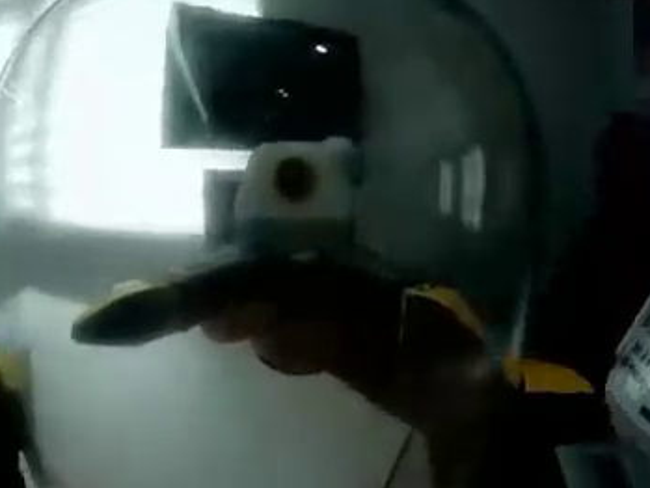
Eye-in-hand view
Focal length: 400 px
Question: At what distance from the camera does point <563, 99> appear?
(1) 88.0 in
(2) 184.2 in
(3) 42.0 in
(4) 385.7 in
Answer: (3) 42.0 in

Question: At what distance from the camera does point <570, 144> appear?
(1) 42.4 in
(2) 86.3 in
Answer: (1) 42.4 in

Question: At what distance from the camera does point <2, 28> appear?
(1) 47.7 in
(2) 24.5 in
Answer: (1) 47.7 in

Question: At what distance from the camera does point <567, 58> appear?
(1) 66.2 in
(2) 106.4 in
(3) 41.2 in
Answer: (3) 41.2 in

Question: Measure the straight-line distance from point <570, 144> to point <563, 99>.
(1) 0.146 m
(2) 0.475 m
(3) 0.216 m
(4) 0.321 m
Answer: (1) 0.146 m

